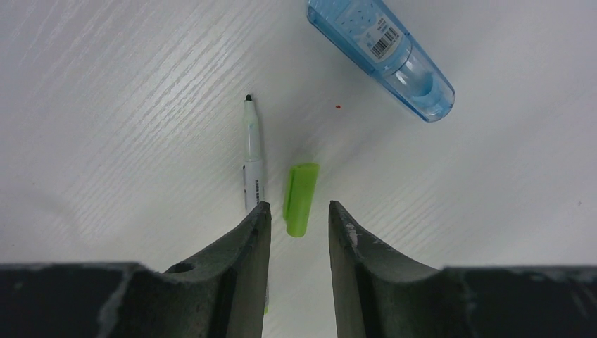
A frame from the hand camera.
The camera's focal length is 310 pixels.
1. Tell me how much farther the gripper must advance to line up with the cap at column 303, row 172. (Unit: cm) Tell me briefly.
Roughly 1.8 cm.
2. Looking at the image, how far left or right of the fingertips is the cap, in cm? Tell me briefly.
Should be 0.2 cm right.
